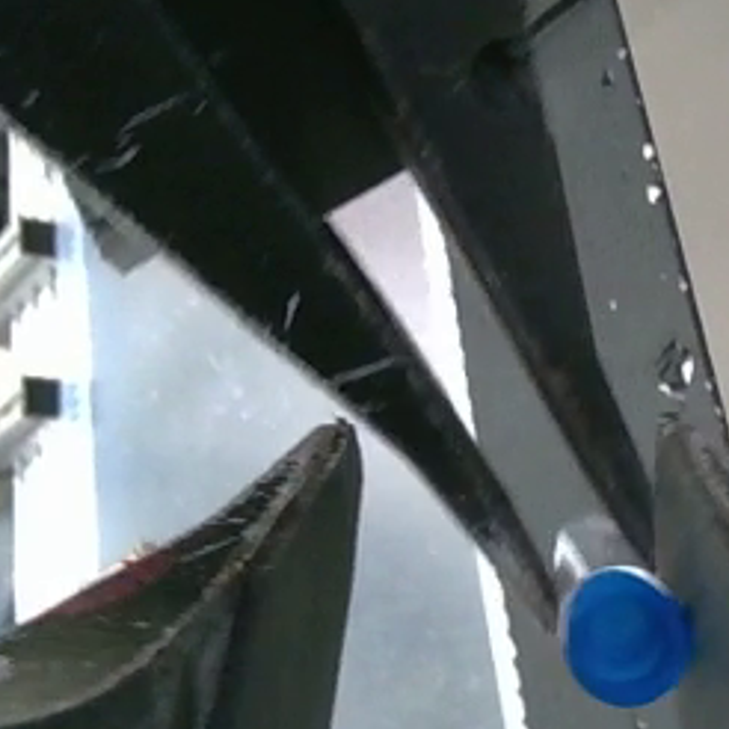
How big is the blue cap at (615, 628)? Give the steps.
True span ≈ 1.4 cm
Edge pixels: (575, 588), (674, 687)
Span in pixels = √((674 − 575)² + (687 − 588)²) = 140 px
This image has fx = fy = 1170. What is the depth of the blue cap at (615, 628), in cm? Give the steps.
Distance from the camera = focal length × true span ÷ span in pixels = 1170 × 1.4 ÷ 140 = 11.7 cm
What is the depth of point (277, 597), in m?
0.095
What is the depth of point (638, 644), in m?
0.116
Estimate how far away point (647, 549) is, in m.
0.164
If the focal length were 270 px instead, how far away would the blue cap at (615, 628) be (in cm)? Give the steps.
Distance from the camera = focal length × true span ÷ span in pixels = 270 × 1.4 ÷ 140 = 2.7 cm
